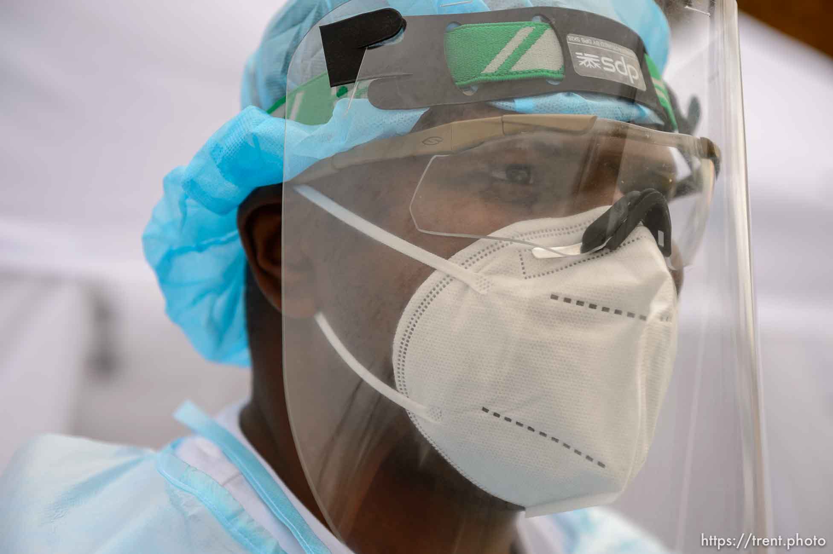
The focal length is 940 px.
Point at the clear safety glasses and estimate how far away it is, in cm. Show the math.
Pixel: (542, 174)
Endpoints: (296, 177), (715, 174)
Size in pixels = √((715 − 296)² + (177 − 174)²) = 419 px
True size ≈ 17.7 cm
Distance = focal length × true size / size in pixels = 940 × 17.7 / 419 = 39.7 cm
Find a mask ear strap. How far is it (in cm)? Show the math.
Pixel: (395, 241)
Endpoints: (295, 188), (488, 289)
Size in pixels = √((488 − 295)² + (289 − 188)²) = 218 px
True size ≈ 9.5 cm
Distance = focal length × true size / size in pixels = 940 × 9.5 / 218 = 41.0 cm
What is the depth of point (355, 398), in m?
0.413
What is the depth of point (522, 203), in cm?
39.1
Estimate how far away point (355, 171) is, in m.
0.413
